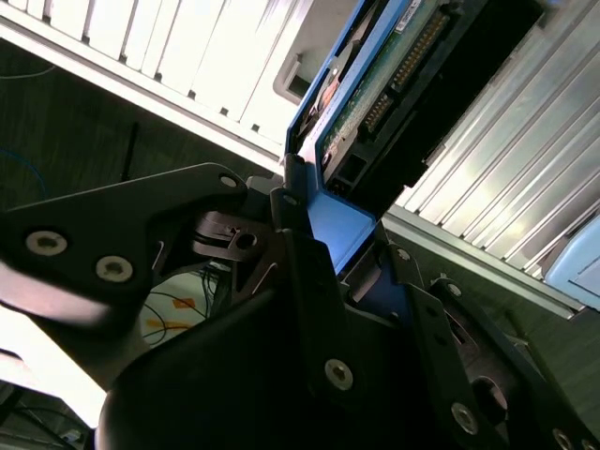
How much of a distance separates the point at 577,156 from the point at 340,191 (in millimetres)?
461

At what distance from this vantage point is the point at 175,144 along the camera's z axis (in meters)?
1.305

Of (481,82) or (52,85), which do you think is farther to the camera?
(52,85)

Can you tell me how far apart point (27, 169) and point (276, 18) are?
1.401 metres

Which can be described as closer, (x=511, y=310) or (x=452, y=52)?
(x=452, y=52)

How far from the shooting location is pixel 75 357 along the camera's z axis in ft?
0.211

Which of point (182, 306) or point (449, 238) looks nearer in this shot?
point (449, 238)

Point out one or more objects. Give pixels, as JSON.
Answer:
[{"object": "disk", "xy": [375, 84]}]

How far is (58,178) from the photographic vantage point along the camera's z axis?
4.535 feet

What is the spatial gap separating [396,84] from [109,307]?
0.098 m

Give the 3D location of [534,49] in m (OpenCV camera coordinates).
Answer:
(0.248, -0.184, 0.387)

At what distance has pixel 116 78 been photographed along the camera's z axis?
0.410m

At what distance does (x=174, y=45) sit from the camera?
0.391m

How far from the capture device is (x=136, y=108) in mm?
1239

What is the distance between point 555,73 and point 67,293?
496 millimetres

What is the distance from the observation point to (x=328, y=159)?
140 mm

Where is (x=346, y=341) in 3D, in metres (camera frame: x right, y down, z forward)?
(0.009, 0.024, 0.074)

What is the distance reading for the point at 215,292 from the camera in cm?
141.0
